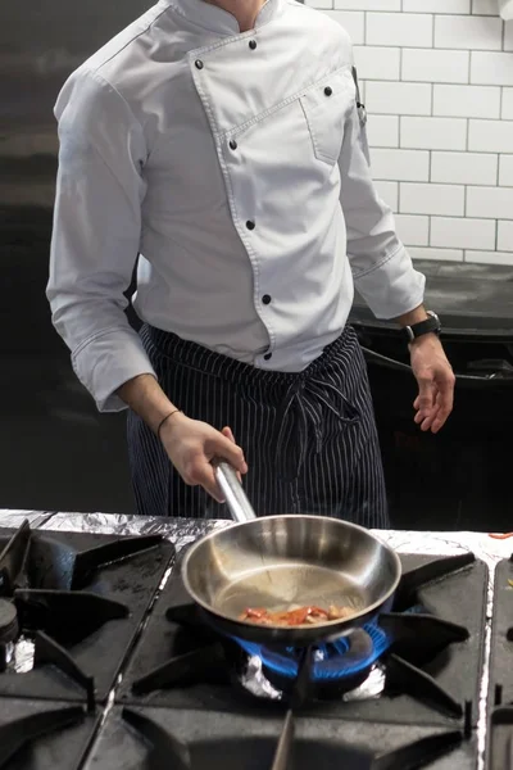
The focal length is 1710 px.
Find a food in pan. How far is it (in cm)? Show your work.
Pixel: (295, 615)
Edges: (239, 617), (353, 614)
Size in pixels = √((353 − 239)² + (617 − 614)²) = 114 px
Physical size ≈ 11.8 cm
Distance from the camera = focal length × physical size ÷ size in pixels = 1710 × 11.8 ÷ 114 = 177.0 cm
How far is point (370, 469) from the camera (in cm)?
250.7
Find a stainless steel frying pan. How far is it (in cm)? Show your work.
Pixel: (287, 570)
Edges: (185, 560), (398, 583)
Size in pixels = √((398 − 185)² + (583 − 560)²) = 214 px
Physical size ≈ 23.7 cm
Distance from the camera = focal length × physical size ÷ size in pixels = 1710 × 23.7 ÷ 214 = 189.4 cm
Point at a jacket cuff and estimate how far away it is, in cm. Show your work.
Pixel: (110, 366)
Edges: (92, 397), (131, 330)
Size in pixels = √((131 − 92)² + (397 − 330)²) = 78 px
Physical size ≈ 10.0 cm
Distance from the camera = focal length × physical size ÷ size in pixels = 1710 × 10.0 ÷ 78 = 219.2 cm
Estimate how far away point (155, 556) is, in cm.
199.3
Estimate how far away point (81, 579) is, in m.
1.951
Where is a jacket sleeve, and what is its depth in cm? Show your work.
Pixel: (98, 235)
Edges: (92, 73), (100, 410)
Size in pixels = √((100 − 92)² + (410 − 73)²) = 337 px
Physical size ≈ 44.2 cm
Distance from the camera = focal length × physical size ÷ size in pixels = 1710 × 44.2 ÷ 337 = 224.3 cm
